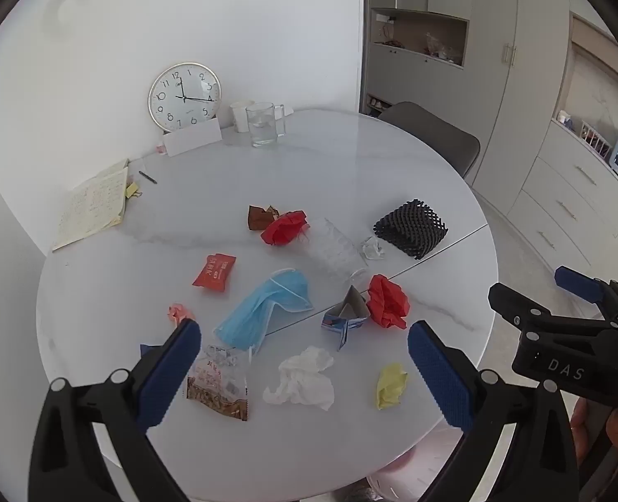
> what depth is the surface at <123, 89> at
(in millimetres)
Approximately 539 millimetres
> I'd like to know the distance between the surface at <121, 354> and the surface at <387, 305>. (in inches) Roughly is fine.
Approximately 17 inches
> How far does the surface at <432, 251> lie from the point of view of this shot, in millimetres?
Approximately 448 millimetres
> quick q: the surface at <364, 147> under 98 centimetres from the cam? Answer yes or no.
Yes
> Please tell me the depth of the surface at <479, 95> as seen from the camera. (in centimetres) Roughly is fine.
Approximately 132 centimetres
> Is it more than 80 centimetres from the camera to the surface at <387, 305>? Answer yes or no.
No
